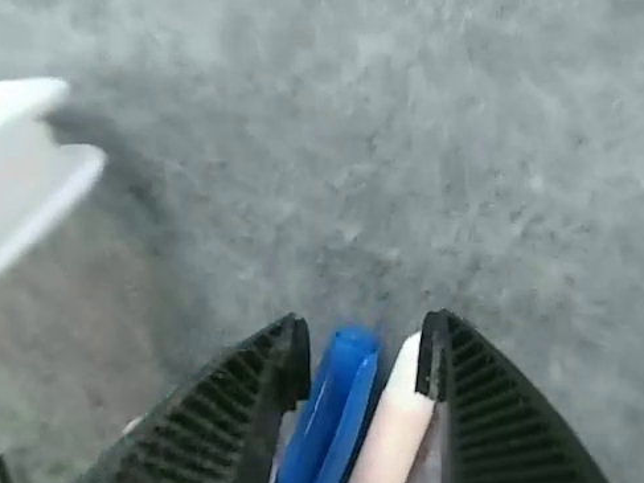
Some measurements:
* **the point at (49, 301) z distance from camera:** 0.146 m
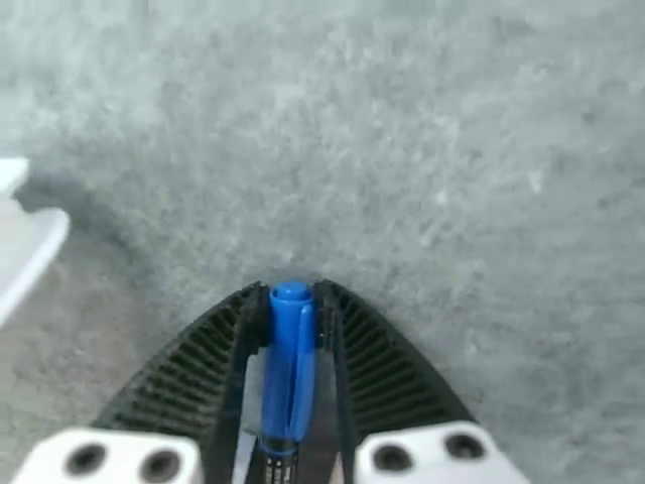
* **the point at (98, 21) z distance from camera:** 0.113 m
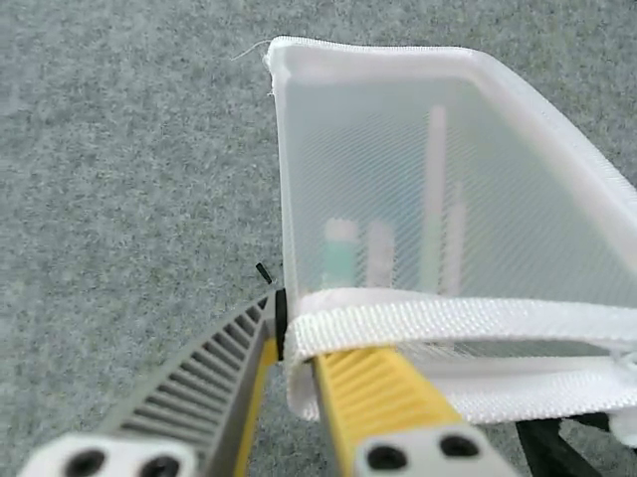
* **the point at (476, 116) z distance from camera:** 0.250 m
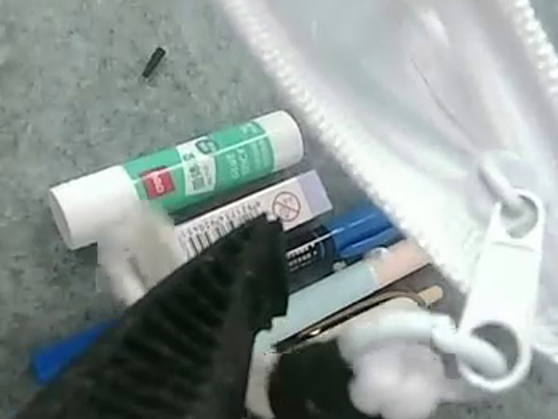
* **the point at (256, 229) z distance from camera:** 0.124 m
